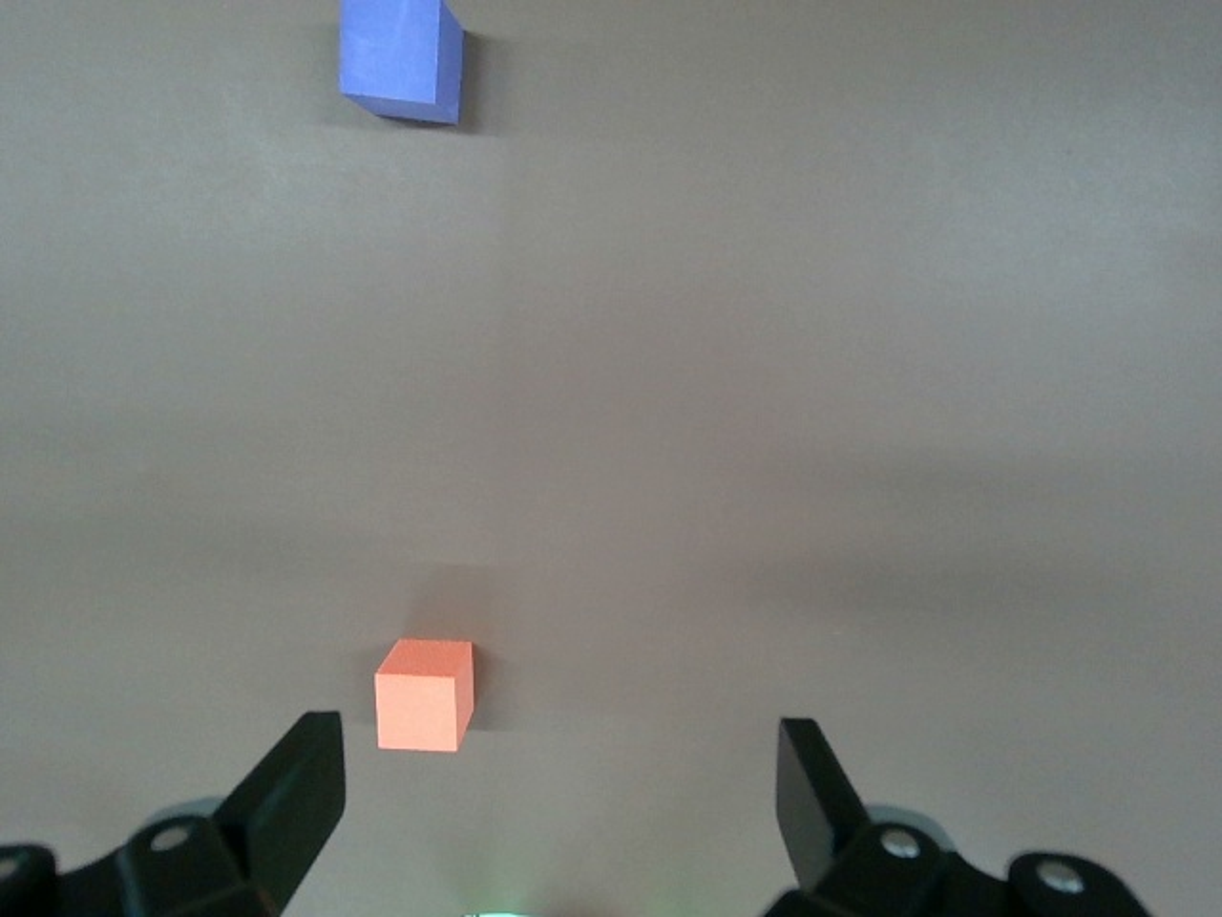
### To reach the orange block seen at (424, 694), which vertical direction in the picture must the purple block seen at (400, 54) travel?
Down.

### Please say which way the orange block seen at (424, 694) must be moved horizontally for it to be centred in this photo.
Right.

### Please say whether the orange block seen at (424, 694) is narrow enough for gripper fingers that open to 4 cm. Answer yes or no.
No.

